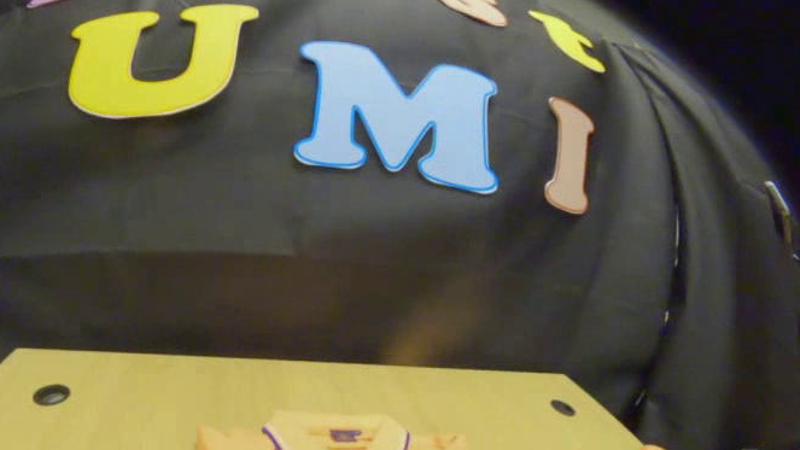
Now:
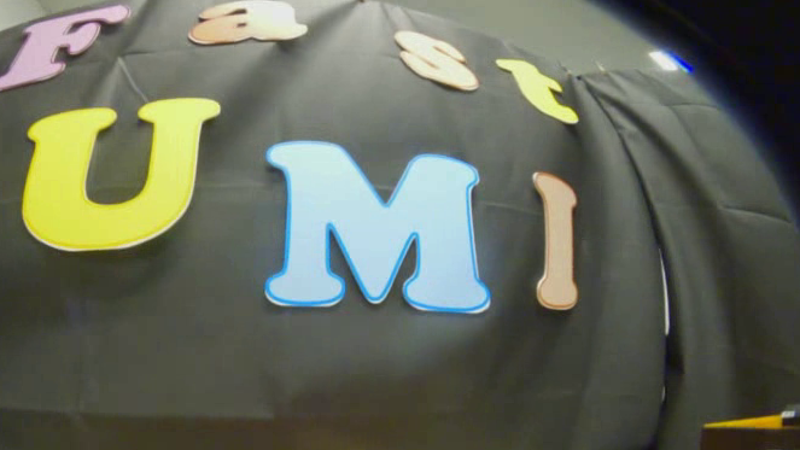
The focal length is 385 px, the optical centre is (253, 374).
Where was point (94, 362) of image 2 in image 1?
[134, 212]
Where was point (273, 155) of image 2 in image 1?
[306, 49]
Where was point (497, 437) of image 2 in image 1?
[497, 312]
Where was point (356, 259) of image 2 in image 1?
[378, 135]
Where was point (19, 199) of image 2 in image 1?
[66, 81]
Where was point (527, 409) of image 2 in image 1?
[527, 293]
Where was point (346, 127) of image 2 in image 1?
[376, 37]
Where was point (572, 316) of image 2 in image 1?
[580, 222]
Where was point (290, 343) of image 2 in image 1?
[313, 199]
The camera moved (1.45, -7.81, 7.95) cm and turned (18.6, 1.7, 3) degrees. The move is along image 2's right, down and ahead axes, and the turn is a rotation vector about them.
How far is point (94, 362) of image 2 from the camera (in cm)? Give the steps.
In image 1: (134, 212)
Lens distortion: too large to triangulate
Depth ≈ 55.7 cm
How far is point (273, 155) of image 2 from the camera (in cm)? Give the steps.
In image 1: (306, 49)
Lens distortion: too large to triangulate
Depth ≈ 53.2 cm
